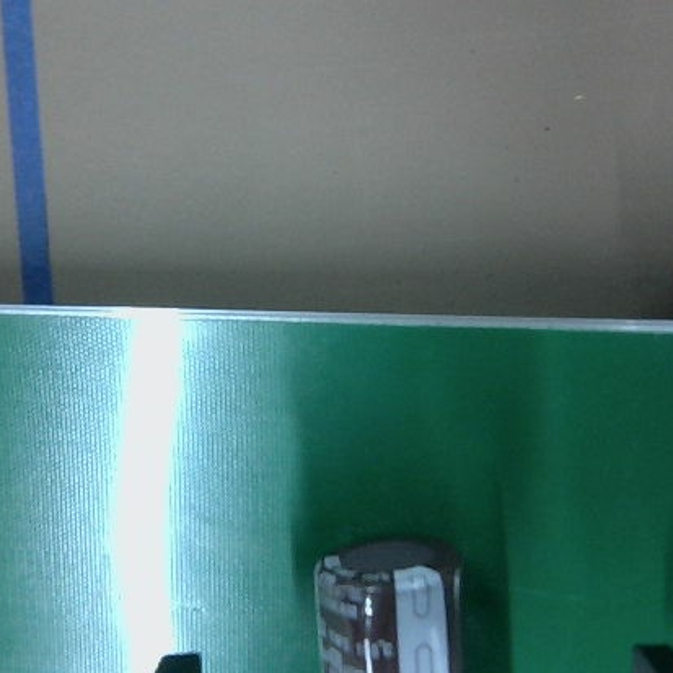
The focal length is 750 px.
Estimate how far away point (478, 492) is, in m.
0.163
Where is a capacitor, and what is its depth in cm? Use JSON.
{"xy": [387, 593], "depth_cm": 15.0}
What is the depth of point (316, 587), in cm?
16.2
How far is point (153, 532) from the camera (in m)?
0.174
